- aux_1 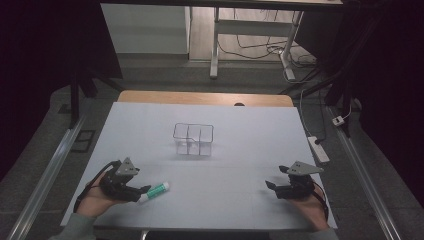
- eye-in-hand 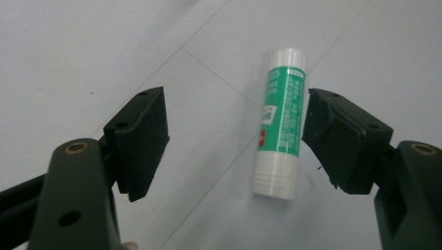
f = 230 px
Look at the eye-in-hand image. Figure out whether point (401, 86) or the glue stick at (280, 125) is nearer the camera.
the glue stick at (280, 125)
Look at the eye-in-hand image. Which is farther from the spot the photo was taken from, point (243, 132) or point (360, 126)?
point (243, 132)
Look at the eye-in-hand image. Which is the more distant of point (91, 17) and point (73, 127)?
point (91, 17)
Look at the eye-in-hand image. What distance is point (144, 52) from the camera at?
~18.5 centimeters
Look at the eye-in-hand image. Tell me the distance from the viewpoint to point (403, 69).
~16.5 centimeters
